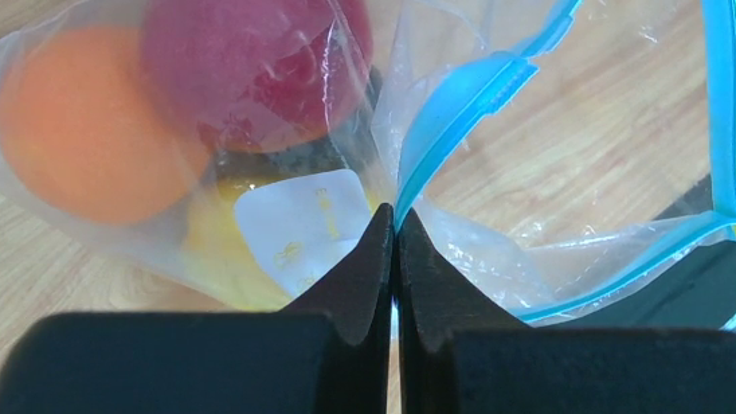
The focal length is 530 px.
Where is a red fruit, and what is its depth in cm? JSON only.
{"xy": [258, 43], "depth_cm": 23.6}
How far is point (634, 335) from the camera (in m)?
0.033
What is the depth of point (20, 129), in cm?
21.9
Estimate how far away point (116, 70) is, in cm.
22.7
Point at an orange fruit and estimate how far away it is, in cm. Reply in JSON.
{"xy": [85, 137], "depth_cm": 22.3}
